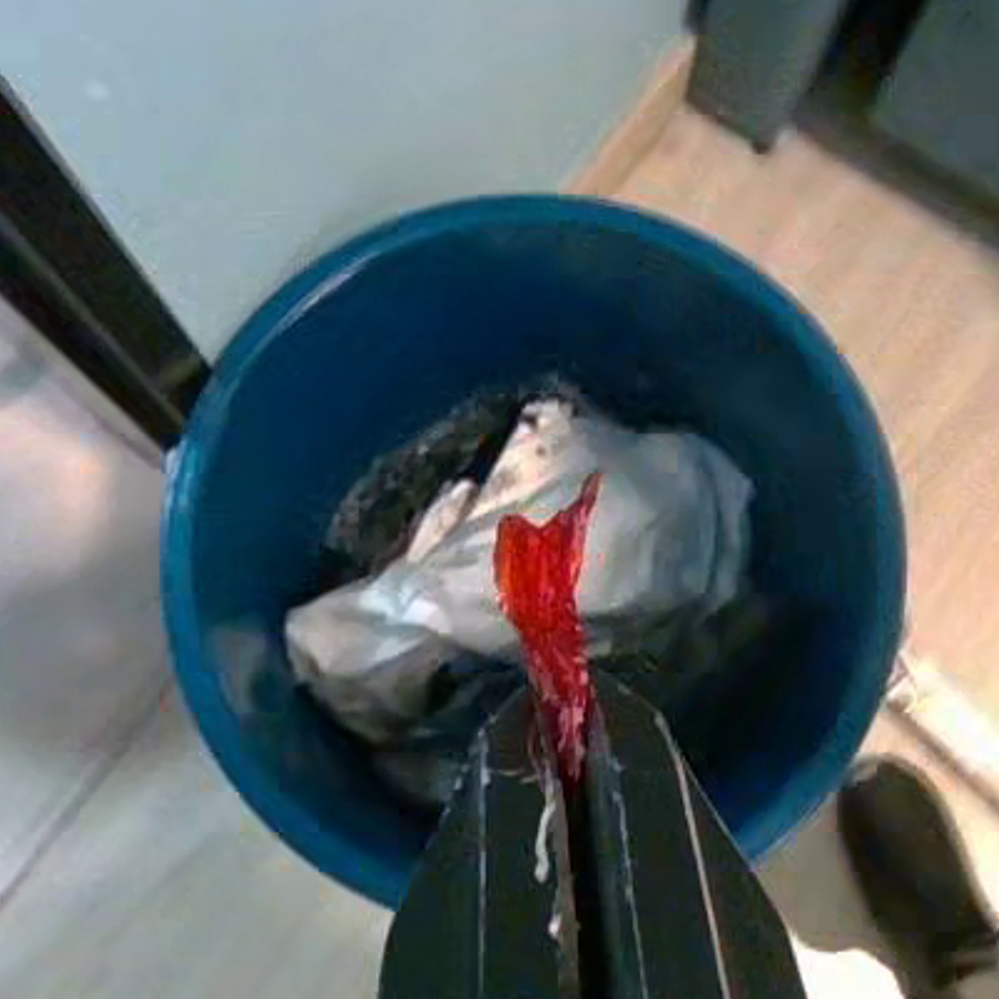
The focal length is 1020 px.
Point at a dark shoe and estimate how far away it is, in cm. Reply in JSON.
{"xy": [903, 845], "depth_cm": 63.0}
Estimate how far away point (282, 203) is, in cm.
41.0
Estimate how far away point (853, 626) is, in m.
0.417
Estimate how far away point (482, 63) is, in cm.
48.2
